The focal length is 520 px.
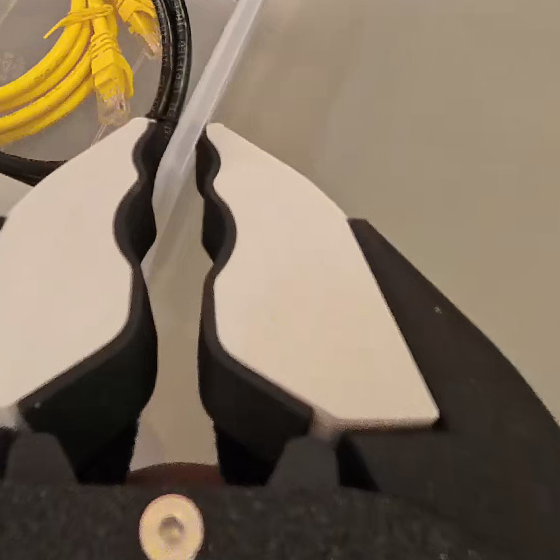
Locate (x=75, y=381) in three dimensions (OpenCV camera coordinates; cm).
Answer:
(-2.7, 1.2, 6.6)

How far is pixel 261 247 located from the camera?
9.0 centimetres

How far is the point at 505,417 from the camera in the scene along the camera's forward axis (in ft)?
0.245

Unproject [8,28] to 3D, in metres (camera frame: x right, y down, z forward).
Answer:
(-0.130, -0.121, 0.211)

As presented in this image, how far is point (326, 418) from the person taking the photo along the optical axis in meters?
0.070

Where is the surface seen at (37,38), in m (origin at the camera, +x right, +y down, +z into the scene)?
(-0.114, -0.114, 0.211)

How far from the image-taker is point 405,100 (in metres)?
0.274

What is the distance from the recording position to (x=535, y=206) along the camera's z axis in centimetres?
26.1

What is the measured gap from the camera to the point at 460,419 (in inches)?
2.89

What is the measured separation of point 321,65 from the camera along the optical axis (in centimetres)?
27.5

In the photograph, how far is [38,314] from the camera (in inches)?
2.85

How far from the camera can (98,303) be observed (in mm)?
76
